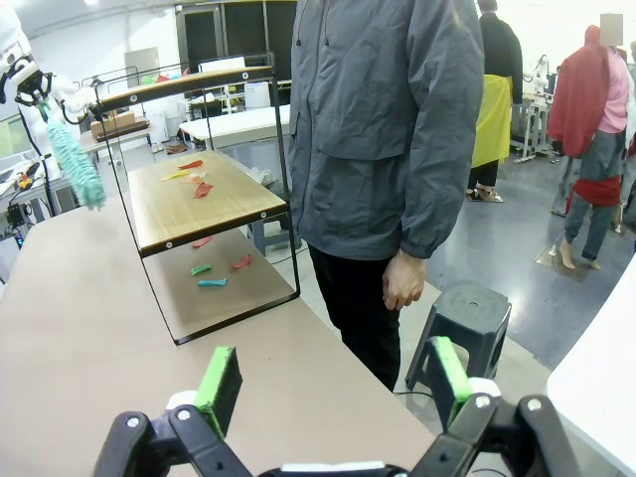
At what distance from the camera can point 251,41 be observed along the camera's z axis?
20.984 feet

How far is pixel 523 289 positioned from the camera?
174.5cm

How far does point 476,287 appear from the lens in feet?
4.062

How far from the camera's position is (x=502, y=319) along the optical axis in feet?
3.542

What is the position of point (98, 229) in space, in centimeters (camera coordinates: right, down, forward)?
(-59.2, -5.2, 84.2)

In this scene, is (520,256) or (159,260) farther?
(520,256)

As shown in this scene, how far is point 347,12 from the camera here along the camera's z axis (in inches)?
19.97

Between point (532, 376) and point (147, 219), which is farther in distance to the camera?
point (532, 376)

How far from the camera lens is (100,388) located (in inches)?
15.89

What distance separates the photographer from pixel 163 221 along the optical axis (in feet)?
1.514

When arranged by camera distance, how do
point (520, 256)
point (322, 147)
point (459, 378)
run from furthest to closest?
point (520, 256) → point (322, 147) → point (459, 378)

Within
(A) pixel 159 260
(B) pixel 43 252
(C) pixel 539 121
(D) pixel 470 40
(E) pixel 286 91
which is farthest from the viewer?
(E) pixel 286 91

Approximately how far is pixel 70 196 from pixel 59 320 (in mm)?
2282

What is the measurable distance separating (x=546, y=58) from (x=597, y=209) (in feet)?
10.562

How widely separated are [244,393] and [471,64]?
552 millimetres

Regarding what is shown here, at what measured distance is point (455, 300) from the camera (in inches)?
46.62

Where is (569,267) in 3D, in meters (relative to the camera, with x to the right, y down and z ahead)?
(1.554, 0.120, 1.826)

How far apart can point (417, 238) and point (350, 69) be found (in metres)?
0.300

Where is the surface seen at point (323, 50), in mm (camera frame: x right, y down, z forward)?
(9, -352, 570)

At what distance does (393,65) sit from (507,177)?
3.298 m

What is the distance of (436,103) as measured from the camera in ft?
1.575

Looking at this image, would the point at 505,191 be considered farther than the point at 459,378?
Yes

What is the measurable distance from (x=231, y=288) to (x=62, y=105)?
6.991 feet
